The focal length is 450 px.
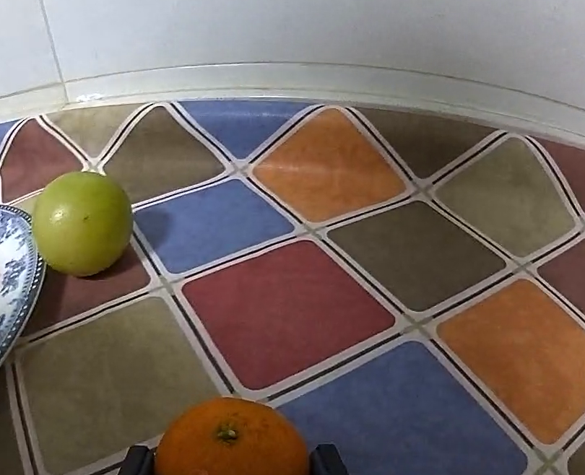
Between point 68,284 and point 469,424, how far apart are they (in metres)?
0.18

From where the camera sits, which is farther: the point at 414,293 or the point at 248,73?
the point at 248,73

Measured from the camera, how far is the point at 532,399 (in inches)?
5.63

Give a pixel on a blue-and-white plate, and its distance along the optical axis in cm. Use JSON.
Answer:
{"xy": [9, 302], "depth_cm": 17.1}

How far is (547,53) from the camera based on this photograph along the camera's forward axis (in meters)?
0.23

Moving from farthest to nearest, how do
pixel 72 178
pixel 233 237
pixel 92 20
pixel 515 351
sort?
pixel 92 20
pixel 233 237
pixel 72 178
pixel 515 351

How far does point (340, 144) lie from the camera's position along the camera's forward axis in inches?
10.09

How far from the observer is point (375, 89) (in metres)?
0.27

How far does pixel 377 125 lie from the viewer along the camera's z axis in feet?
0.82

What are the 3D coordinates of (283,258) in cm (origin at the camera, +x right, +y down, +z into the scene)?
(-0.4, 1.0, 20.6)

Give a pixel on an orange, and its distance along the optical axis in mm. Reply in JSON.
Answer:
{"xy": [231, 468], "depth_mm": 90}

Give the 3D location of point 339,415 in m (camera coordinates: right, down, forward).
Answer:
(0.017, 0.058, 0.140)

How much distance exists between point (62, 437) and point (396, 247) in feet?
0.56

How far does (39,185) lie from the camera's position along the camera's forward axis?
0.29m

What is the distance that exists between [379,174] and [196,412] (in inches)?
7.40

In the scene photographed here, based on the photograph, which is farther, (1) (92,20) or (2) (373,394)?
(1) (92,20)

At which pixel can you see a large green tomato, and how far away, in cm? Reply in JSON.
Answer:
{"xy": [83, 223], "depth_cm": 18.0}

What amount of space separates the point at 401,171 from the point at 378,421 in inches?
6.20

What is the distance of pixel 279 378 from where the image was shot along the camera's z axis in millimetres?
152

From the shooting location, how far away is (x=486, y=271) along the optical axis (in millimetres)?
201
